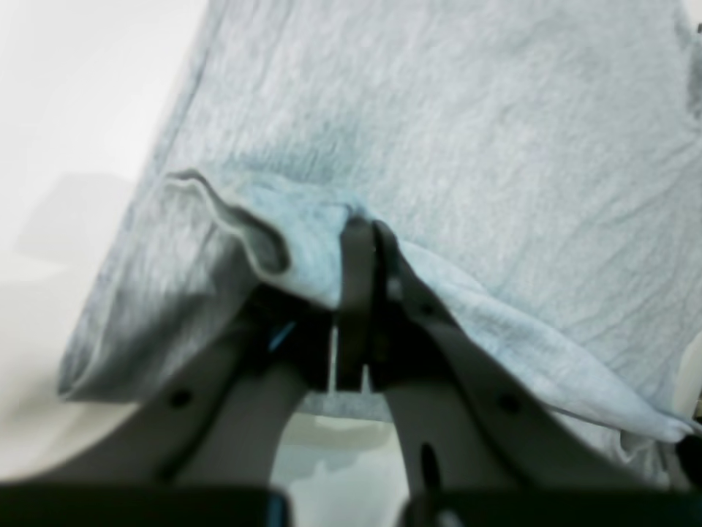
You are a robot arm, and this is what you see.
The distance between the lens and the spot at <471, 223> is 8.6 in.
The T-shirt at <464, 133> sits 8.0 in from the camera.
The camera sees the spot at <201, 372> at a depth of 2.8 in.
The picture puts the spot at <438, 96> at a depth of 7.4 in.
